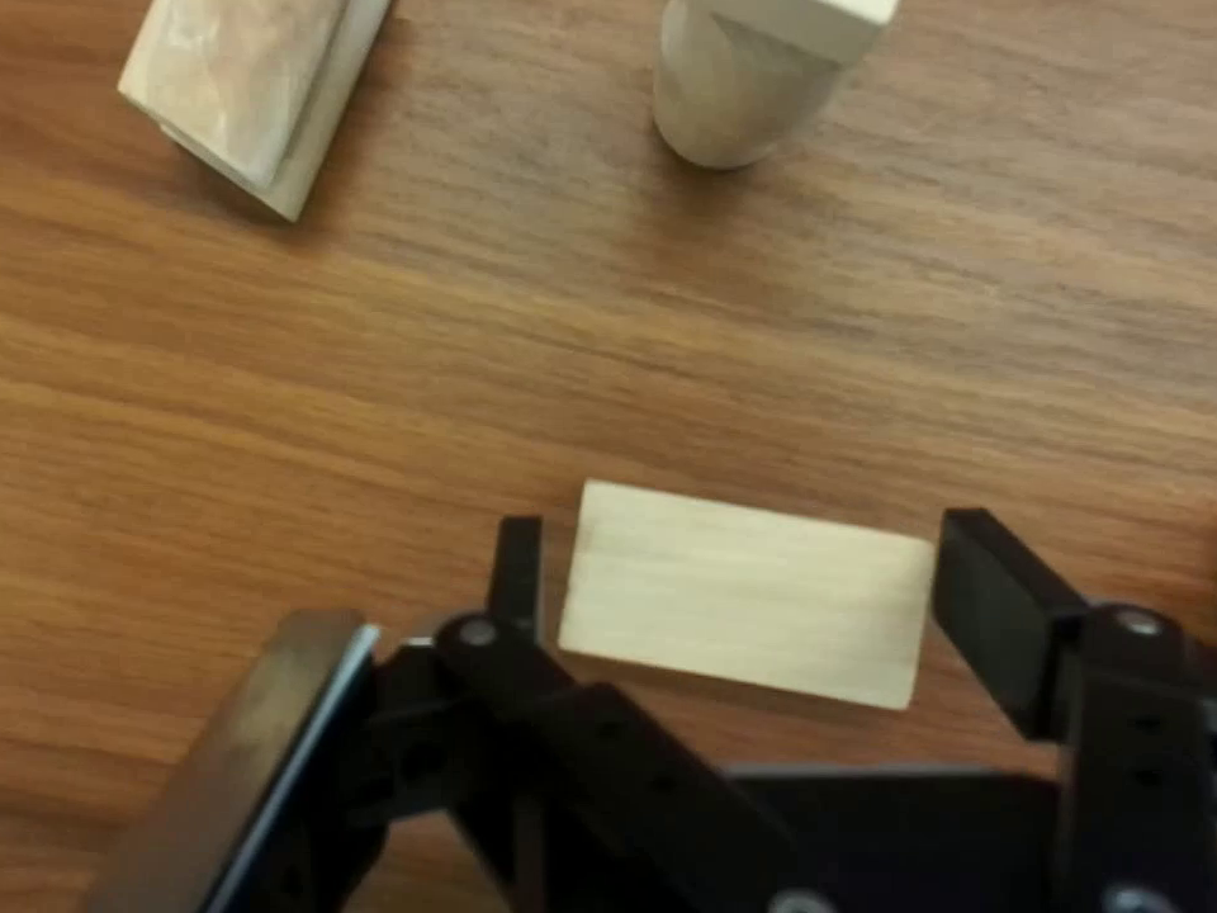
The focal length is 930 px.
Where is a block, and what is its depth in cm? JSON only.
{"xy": [721, 591], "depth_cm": 16.4}
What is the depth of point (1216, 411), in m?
0.196
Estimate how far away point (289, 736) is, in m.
0.097
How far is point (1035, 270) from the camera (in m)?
0.197
